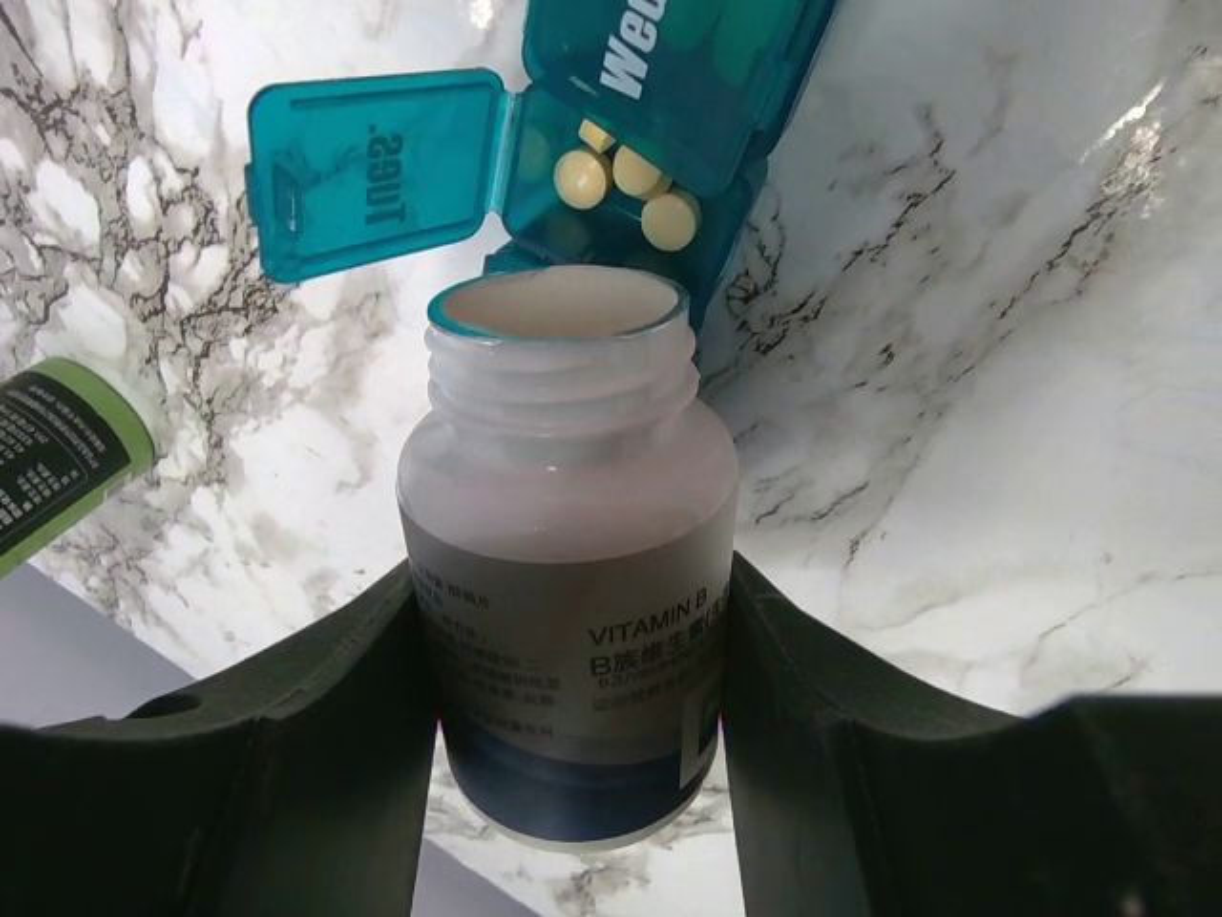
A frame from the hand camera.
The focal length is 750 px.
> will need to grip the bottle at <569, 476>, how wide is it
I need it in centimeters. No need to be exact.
about 5 centimeters
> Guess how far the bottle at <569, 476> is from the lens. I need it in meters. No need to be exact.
about 0.09 meters
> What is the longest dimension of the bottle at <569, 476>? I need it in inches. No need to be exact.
about 4 inches
